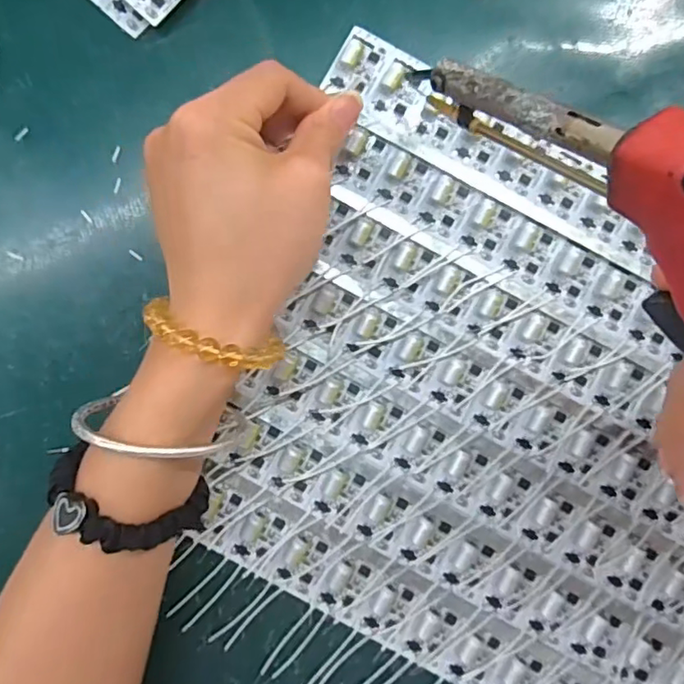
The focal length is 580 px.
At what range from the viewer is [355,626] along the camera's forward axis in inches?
10.99

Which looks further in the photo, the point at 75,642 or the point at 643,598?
the point at 643,598

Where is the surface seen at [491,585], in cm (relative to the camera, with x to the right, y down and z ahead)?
(6.9, 11.0, 27.7)

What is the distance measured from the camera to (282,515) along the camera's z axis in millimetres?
277

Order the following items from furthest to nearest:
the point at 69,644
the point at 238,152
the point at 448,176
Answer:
the point at 448,176, the point at 69,644, the point at 238,152

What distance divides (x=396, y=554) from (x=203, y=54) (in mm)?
251

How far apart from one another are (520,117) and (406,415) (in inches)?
5.54

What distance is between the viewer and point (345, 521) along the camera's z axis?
10.86 inches

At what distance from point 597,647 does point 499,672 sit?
1.81 inches

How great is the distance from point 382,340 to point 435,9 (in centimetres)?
16.2

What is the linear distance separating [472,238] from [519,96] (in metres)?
0.084

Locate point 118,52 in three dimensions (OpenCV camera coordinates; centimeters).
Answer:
(-10.5, -13.6, 25.8)

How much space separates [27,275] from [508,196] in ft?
0.745

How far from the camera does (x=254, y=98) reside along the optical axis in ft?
0.652

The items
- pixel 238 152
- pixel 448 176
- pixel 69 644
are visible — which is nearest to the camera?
pixel 238 152

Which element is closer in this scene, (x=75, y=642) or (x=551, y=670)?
(x=75, y=642)

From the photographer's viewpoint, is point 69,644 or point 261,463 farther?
point 261,463

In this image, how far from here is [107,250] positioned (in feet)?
0.883

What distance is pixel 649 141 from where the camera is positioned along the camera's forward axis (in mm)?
153

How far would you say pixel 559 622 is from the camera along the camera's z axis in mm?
278

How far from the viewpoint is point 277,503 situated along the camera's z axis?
0.276m

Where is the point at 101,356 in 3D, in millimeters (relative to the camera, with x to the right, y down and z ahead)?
(-112, 6, 273)

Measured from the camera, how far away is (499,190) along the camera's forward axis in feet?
0.863
